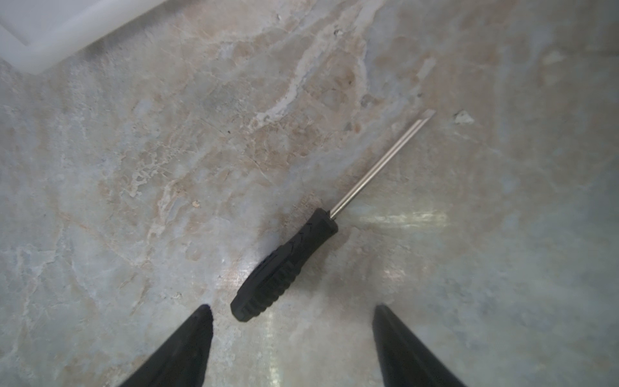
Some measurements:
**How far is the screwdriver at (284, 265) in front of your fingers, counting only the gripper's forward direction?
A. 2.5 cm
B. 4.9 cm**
A. 2.5 cm

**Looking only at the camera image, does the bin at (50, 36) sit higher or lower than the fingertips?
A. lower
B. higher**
B. higher

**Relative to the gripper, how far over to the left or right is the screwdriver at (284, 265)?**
1.0 cm left

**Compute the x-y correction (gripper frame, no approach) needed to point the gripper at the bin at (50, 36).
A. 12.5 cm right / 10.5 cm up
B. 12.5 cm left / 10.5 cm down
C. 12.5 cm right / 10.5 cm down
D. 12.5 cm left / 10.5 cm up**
D. 12.5 cm left / 10.5 cm up

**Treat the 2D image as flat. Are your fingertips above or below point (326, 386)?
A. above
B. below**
A. above

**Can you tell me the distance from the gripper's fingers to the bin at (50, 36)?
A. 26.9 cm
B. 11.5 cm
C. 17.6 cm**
C. 17.6 cm

